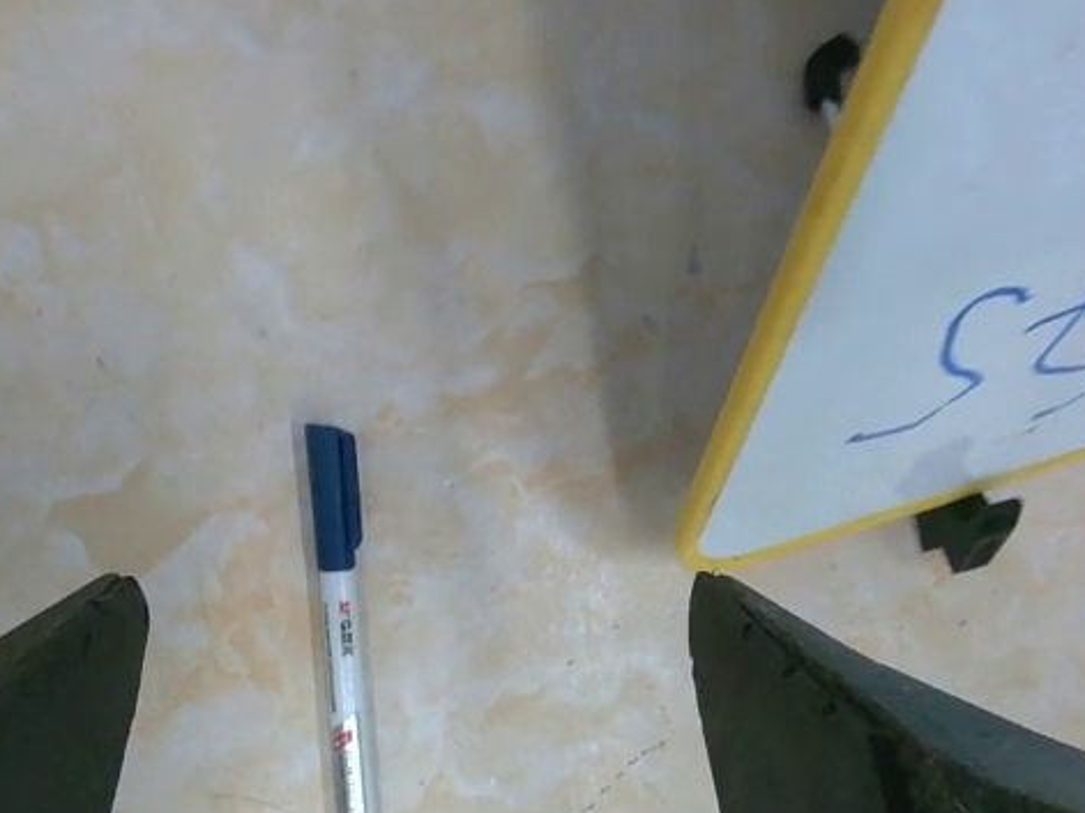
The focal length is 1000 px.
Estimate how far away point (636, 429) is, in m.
0.306
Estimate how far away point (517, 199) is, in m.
0.300
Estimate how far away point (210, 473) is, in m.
0.280
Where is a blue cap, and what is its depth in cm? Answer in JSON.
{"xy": [335, 447], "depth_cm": 27.9}
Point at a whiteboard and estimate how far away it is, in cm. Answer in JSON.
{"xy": [1079, 277], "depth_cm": 21.9}
